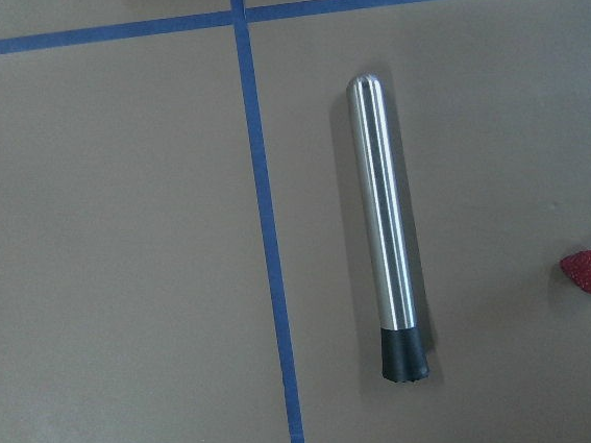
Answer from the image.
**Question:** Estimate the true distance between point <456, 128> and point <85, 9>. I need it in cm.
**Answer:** 26.9 centimeters.

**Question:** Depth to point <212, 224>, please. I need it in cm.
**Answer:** 33.9 centimeters.

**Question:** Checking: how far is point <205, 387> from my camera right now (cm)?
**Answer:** 34.4 centimeters.

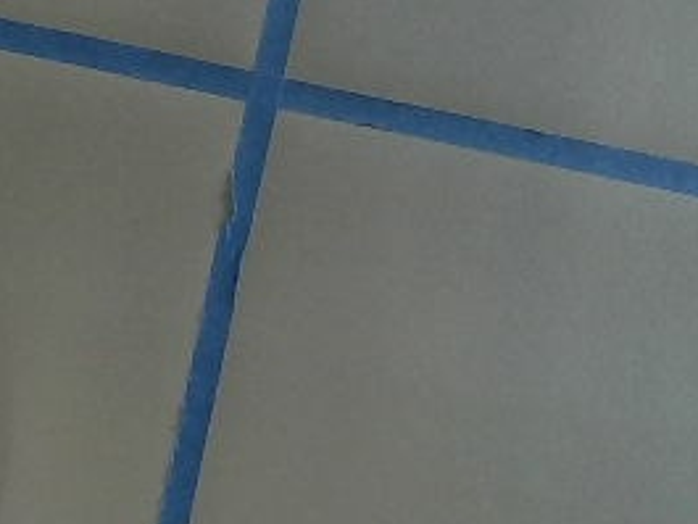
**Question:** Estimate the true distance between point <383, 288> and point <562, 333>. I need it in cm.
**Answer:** 6.0 centimeters.

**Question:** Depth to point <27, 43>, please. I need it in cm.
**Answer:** 38.9 centimeters.

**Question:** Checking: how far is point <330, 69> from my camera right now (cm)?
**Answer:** 40.4 centimeters.

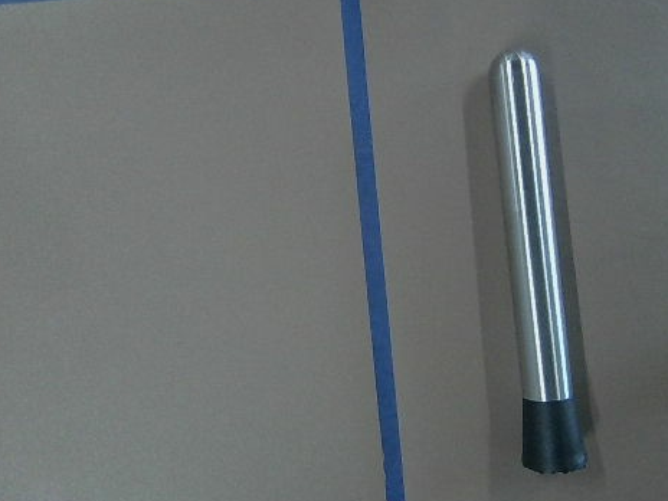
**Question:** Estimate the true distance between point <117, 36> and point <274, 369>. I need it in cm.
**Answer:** 18.6 centimeters.

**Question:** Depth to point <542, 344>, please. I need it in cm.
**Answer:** 32.5 centimeters.

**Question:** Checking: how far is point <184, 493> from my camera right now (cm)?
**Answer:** 34.9 centimeters.

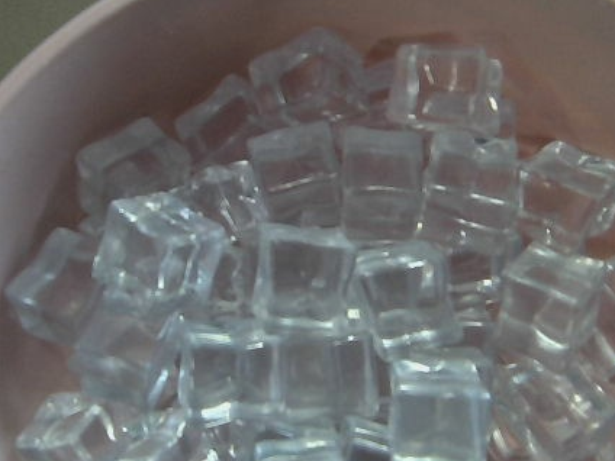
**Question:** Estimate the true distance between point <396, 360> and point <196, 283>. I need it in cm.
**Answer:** 5.4 centimeters.

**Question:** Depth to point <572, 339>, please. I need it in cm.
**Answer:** 18.6 centimeters.

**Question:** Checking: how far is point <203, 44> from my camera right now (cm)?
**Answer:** 15.8 centimeters.

